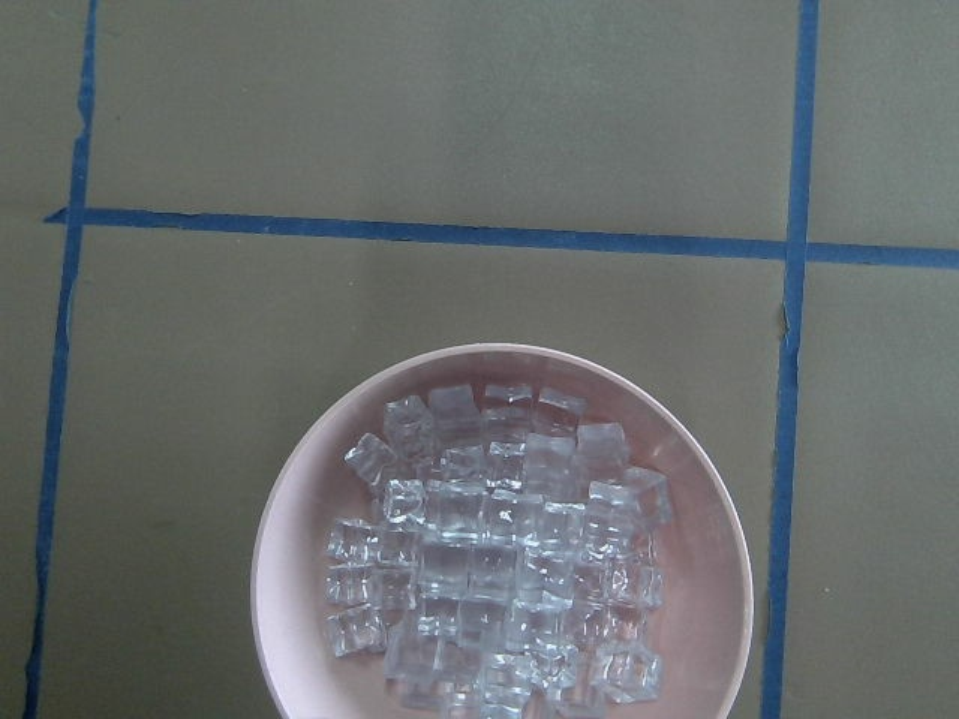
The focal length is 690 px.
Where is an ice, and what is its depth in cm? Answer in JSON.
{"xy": [354, 629], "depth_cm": 33.2}
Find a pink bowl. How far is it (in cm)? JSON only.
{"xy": [700, 629], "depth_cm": 30.6}
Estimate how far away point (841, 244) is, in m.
0.369
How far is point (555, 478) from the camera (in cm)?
32.9
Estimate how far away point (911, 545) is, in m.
0.361
